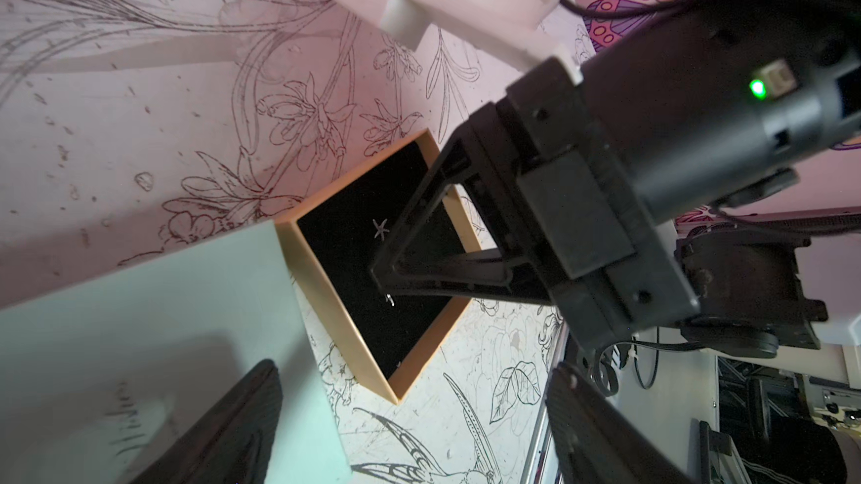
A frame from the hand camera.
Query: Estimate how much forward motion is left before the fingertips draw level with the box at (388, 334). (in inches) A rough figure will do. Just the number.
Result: 2
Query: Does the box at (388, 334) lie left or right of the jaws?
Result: left
